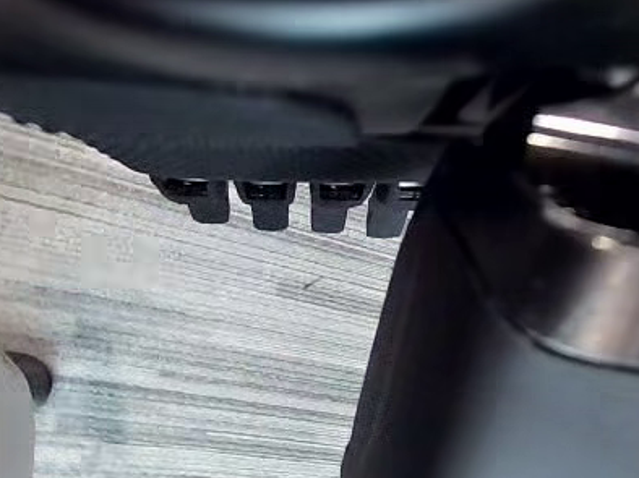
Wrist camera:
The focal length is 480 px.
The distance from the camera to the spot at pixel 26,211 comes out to 484 millimetres.
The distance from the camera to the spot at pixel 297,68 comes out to 50 millimetres.
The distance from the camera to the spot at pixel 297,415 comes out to 568 millimetres.
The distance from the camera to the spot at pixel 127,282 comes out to 512 millimetres.
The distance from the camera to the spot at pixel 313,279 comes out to 601 millimetres.
